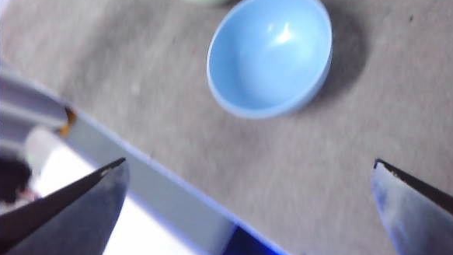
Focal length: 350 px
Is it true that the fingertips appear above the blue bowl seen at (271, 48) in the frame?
No.
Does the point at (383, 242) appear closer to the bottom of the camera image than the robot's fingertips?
Yes.
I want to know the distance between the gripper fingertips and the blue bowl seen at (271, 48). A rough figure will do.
0.29 metres.
